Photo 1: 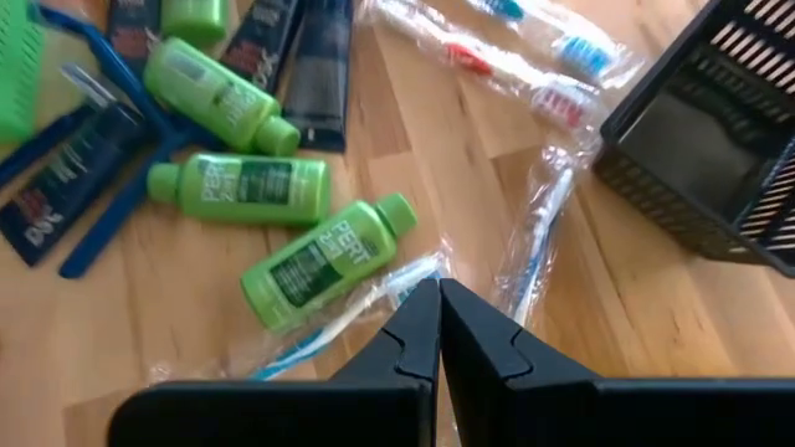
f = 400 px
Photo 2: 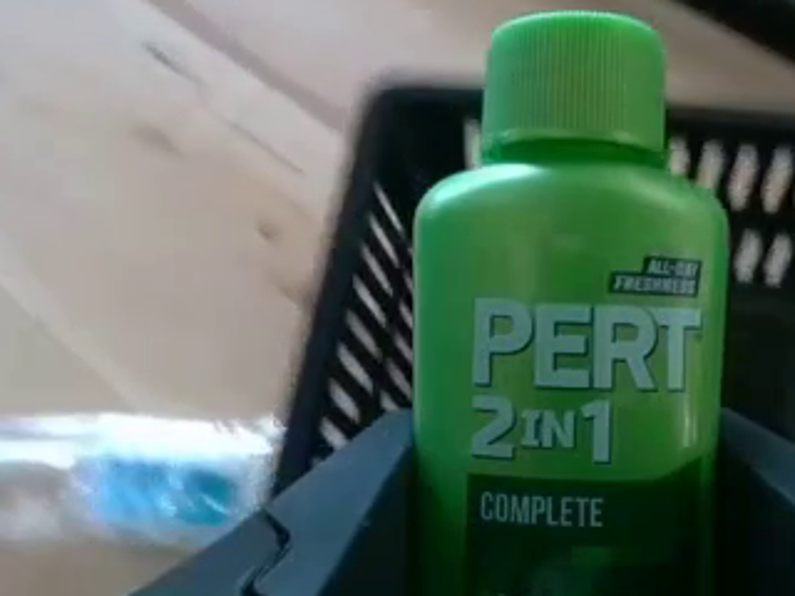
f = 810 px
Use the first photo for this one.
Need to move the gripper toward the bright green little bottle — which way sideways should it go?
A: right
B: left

B

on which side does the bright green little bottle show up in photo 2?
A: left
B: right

B

